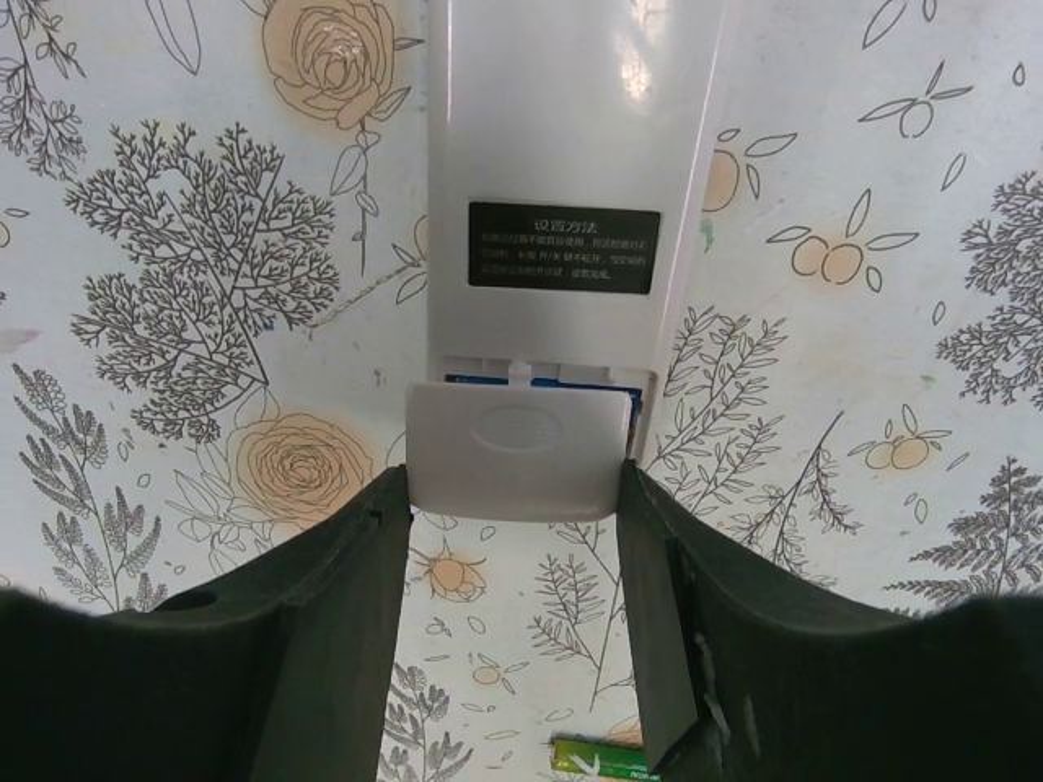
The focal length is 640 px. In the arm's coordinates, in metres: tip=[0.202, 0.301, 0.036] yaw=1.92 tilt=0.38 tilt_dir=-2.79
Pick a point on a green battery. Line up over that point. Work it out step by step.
Green battery: at (616, 756)
Spot straight below the gripper: (516, 480)
Error right in the picture ≈ 0.037 m
Error up in the picture ≈ -0.140 m
Picture right, in the arm's axes = (cos(yaw), sin(yaw)) = (cos(1.92), sin(1.92)) = (-0.342, 0.940)
Picture up, in the arm's axes = (-sin(yaw), cos(yaw)) = (-0.940, -0.342)
Move = error right × picture right + error up × picture up = 0.037 × (-0.342, 0.940) + (-0.140) × (-0.940, -0.342) = (0.119, 0.083) m
Target = tip + move = (0.202, 0.301) + (0.119, 0.083) = (0.321, 0.384) m
Length of the move = √(0.119² + 0.083²) = 0.145 m
Lined up before moving (within 0.02 m)? 0.145 ≥ 0.02, so no
